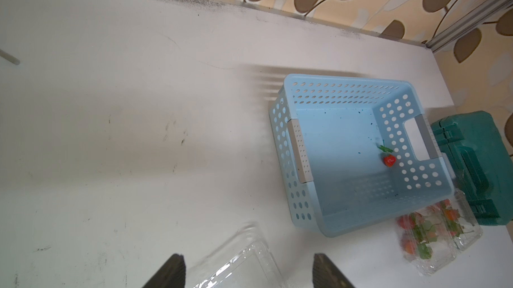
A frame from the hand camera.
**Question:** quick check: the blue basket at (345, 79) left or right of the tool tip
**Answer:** Right

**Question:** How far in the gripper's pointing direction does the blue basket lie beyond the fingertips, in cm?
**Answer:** 27.0 cm

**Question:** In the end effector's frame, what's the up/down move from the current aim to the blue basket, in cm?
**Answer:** Up 5.4 cm

